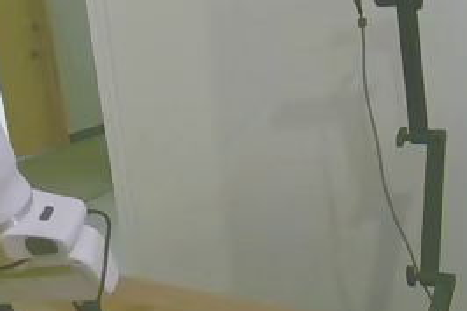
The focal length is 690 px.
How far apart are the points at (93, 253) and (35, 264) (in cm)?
6.8
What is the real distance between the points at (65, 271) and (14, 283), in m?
0.067
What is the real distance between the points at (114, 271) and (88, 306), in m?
0.056
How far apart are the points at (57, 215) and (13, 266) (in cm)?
7.3
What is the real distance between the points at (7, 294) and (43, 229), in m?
0.122
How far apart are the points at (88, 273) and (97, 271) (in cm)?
1.1
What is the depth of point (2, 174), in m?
0.648
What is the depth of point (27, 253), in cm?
67.9
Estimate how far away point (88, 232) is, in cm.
70.3
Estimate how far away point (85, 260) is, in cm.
68.4
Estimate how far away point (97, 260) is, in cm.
69.5
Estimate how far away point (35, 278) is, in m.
0.726
